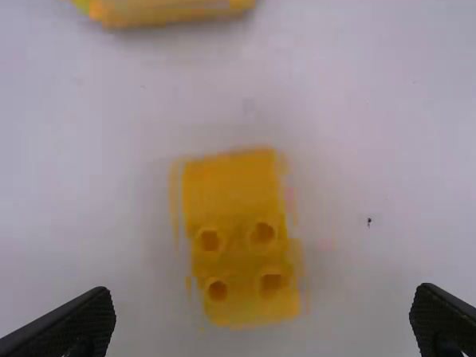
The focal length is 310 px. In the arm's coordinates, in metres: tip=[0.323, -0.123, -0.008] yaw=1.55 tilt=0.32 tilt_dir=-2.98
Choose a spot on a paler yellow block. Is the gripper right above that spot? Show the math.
Paler yellow block: at (245, 253)
Spot straight below the gripper: (264, 295)
Offset right in the picture ≈ -0.006 m
Offset up in the picture ≈ 0.015 m
Picture right, in the arm's axes = (cos(yaw), sin(yaw)) = (cos(1.55), sin(1.55)) = (0.021, 1.000)
Picture up, in the arm's axes = (-sin(yaw), cos(yaw)) = (-1.000, 0.021)
Move = offset right * picture right + offset up * picture up = -0.006 * (0.021, 1.000) + 0.015 * (-1.000, 0.021) = (-0.015, -0.006) m
New position = tip + move = (0.323, -0.123) + (-0.015, -0.006) = (0.308, -0.129) m
Length of the move = sqrt((-0.015)^2 + (-0.006)^2) = 0.016 m
Lined up (within 0.02 m)? 0.016 < 0.02, so yes
